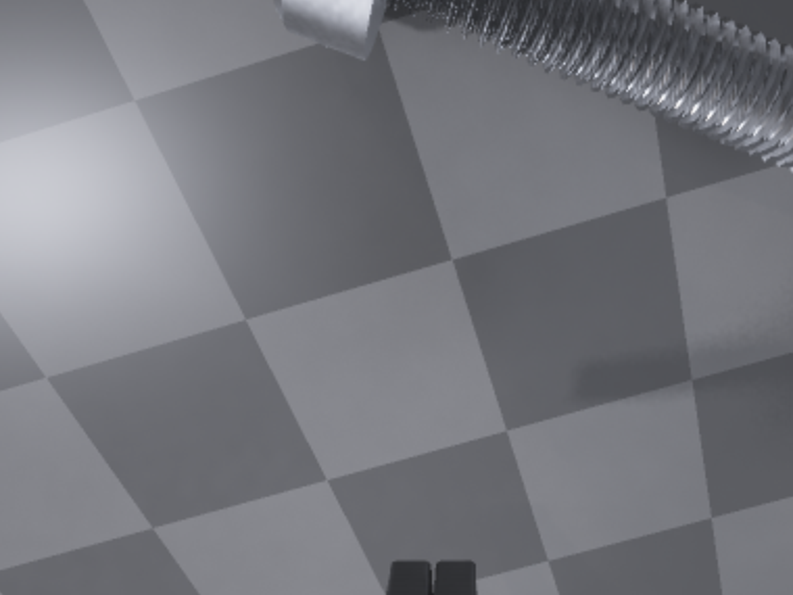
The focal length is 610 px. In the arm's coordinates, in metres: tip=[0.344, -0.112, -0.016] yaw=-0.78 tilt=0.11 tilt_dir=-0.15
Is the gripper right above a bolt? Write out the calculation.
Bolt: at (547, 9)
Where the gripper would land: (432, 412)
Error right in the picture ≈ 0.022 m
Error up in the picture ≈ 0.095 m
Picture right, in the arm's axes = (cos(yaw), sin(yaw)) = (cos(-0.78), sin(-0.78)) = (0.711, -0.703)
Picture up, in the arm's axes = (-sin(yaw), cos(yaw)) = (0.703, 0.711)
Move = error right · picture right + error up · picture up = 0.022 · (0.711, -0.703) + 0.095 · (0.703, 0.711) = (0.082, 0.052) m
New position = tip + move = (0.344, -0.112) + (0.082, 0.052) = (0.426, -0.060) m
Length of the move = √(0.082² + 0.052²) = 0.097 m
Lined up (within 0.02 m)? 0.097 ≥ 0.02, so no
